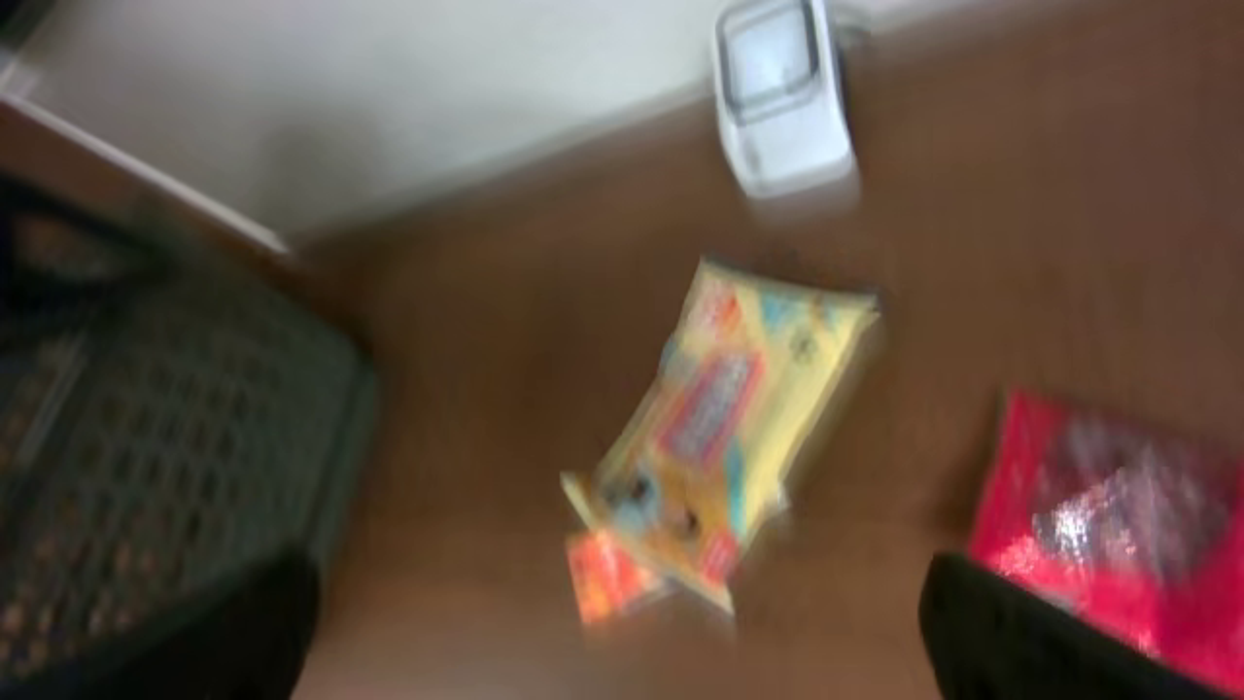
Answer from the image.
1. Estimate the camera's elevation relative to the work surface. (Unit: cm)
39.4 cm
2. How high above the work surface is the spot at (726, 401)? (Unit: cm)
4.6 cm
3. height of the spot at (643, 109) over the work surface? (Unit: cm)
3.2 cm
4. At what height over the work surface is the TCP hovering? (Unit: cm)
31.2 cm
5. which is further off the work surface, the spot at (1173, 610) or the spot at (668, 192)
The spot at (1173, 610)
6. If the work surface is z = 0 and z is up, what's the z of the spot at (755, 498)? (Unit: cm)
4.8 cm
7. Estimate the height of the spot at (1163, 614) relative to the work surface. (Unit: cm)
2.1 cm
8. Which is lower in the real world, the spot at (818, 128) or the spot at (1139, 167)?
The spot at (1139, 167)
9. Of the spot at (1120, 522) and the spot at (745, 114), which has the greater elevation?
The spot at (745, 114)
